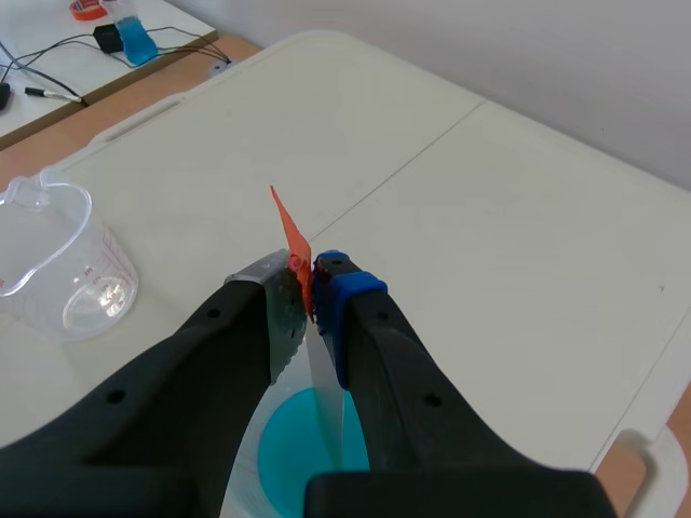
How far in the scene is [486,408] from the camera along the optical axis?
0.894ft

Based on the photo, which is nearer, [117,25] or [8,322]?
[8,322]

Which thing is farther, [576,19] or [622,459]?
[576,19]

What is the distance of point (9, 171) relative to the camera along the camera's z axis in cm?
75.0

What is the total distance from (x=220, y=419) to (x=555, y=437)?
0.246 metres

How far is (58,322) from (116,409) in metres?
0.272

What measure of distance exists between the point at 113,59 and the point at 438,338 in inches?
38.55

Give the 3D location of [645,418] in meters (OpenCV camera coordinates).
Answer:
(0.185, 0.102, 0.263)

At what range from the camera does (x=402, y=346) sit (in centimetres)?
7.9

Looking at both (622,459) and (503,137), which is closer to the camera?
(622,459)

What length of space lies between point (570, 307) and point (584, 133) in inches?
13.31

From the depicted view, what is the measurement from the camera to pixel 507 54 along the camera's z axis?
549 mm

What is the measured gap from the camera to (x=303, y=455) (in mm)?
252

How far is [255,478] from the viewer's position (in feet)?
0.841

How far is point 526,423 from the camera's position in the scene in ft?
0.872

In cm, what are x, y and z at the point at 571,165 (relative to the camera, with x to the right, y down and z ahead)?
(20.2, -8.4, 38.6)

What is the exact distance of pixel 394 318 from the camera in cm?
9.0
